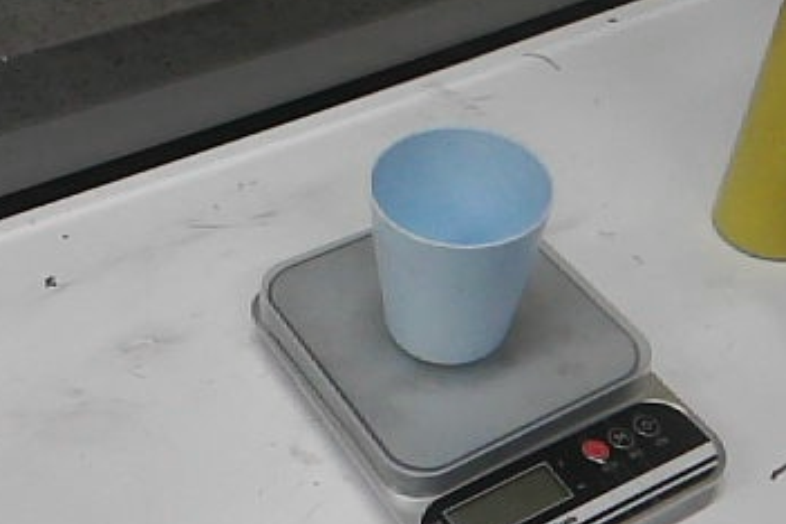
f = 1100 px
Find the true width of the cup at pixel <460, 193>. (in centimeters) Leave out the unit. 6.6
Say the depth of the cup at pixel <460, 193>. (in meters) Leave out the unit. 0.482
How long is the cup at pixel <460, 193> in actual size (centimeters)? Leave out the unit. 10.1
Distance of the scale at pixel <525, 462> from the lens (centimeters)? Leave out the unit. 47.6
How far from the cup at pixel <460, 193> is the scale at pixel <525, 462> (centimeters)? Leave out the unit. 12.1
